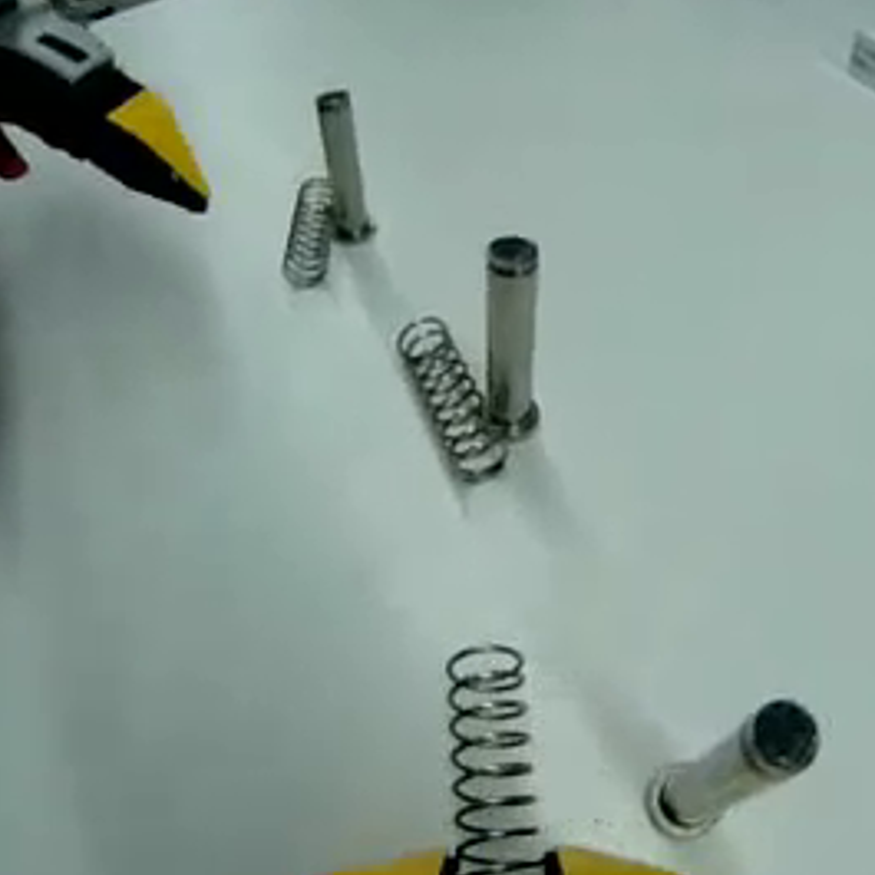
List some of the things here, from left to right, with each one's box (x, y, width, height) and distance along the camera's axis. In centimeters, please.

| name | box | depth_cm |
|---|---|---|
| silver metal cylinder | [317, 89, 59, 155] | 18.8 |
| silver metal cylinder | [485, 234, 57, 208] | 14.0 |
| silver metal cylinder | [647, 700, 172, 139] | 8.8 |

